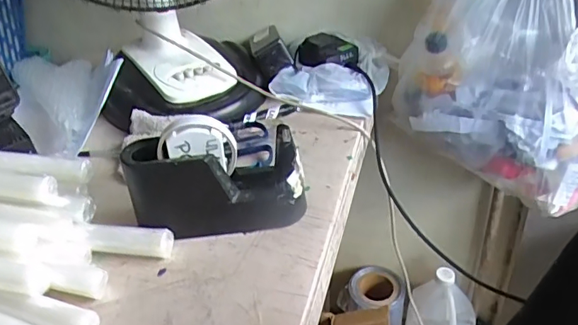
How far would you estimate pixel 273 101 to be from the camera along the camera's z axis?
0.757 meters

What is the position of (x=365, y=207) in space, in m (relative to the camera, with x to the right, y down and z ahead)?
(0.168, 0.099, 1.093)

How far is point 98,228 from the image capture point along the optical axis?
1.800ft

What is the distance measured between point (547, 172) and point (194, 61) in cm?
56.4

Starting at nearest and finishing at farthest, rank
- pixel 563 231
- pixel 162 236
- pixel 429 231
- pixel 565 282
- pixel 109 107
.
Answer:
pixel 565 282 → pixel 162 236 → pixel 109 107 → pixel 563 231 → pixel 429 231

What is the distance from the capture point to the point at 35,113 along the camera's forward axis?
2.641ft

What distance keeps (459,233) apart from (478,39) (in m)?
0.457

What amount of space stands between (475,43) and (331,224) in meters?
0.388

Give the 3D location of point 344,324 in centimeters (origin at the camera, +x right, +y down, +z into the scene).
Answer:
(11.1, 32.4, 99.8)

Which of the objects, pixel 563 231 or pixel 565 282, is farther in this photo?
pixel 563 231

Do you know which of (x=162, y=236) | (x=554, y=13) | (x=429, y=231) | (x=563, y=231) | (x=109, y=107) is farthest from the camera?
(x=429, y=231)

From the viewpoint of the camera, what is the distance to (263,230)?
554 millimetres

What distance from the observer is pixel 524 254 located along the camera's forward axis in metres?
0.945

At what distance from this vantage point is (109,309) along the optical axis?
486mm

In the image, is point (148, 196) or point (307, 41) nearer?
point (148, 196)

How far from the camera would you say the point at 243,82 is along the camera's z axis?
2.473 feet

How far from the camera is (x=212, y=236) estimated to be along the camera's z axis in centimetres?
55.4

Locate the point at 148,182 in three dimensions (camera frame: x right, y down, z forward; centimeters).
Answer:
(-14.7, 2.1, 51.9)

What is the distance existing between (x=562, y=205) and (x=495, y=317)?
1.927 feet

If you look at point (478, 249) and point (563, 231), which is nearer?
point (563, 231)

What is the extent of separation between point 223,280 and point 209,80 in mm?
372

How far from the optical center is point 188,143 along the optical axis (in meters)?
0.505

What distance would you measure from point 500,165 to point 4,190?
67.2 cm
